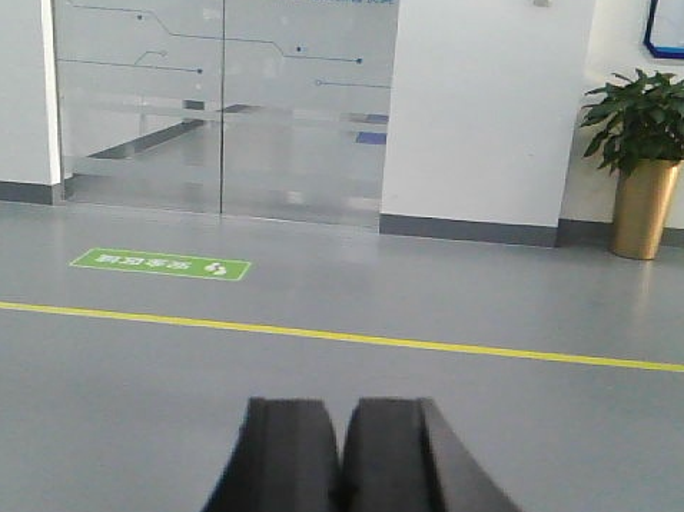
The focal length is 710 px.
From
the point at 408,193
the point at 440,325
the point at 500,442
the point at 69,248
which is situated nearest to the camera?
the point at 500,442

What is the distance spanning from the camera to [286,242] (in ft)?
11.586

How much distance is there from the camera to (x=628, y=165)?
3606mm

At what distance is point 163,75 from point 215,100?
11.97 inches

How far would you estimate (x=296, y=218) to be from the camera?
3.912m

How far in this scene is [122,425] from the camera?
6.075 ft

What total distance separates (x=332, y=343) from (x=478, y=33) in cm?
196.9

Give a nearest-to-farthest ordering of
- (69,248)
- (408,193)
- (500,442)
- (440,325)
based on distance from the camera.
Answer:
(500,442) < (440,325) < (69,248) < (408,193)

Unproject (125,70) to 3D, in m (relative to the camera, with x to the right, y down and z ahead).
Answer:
(-1.156, -0.991, 3.790)

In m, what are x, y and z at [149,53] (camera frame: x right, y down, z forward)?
(-1.016, -1.072, 3.755)

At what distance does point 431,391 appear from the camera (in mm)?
2141

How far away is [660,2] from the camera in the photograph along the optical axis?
3.709 m

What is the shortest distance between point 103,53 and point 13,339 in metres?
2.013

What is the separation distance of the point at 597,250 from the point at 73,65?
2.966 m

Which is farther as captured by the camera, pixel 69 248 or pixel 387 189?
pixel 387 189

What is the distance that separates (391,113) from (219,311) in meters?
1.608

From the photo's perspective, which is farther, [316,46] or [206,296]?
[316,46]

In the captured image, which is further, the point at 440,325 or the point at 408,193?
the point at 408,193

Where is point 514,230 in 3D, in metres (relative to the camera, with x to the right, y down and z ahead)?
(0.933, -0.135, 3.823)

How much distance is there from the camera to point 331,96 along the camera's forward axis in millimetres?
3725

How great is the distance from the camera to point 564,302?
2.973 meters

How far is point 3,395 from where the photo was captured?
196.4 centimetres

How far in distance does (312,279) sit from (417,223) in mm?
1016
